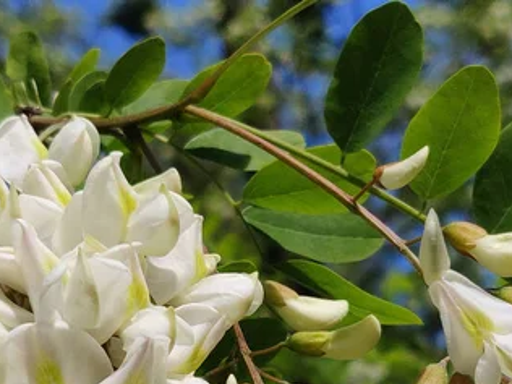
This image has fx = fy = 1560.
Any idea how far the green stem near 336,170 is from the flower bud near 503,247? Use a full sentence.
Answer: The segment joining the green stem near 336,170 and the flower bud near 503,247 has a length of 5.7 cm.
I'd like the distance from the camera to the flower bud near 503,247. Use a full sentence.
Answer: In this image, the depth of the flower bud near 503,247 is roughly 27.0 cm.
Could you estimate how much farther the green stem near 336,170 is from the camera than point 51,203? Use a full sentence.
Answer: In this image, the green stem near 336,170 is behind point 51,203 by roughly 5.1 cm.
